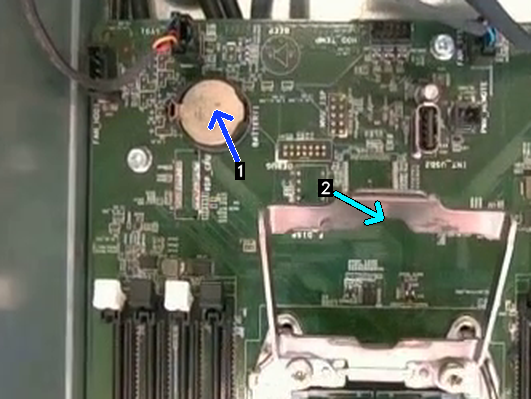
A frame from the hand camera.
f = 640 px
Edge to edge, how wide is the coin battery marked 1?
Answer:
0.8 inches
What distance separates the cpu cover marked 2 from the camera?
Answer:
7.4 inches
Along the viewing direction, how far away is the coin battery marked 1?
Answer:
7.6 inches
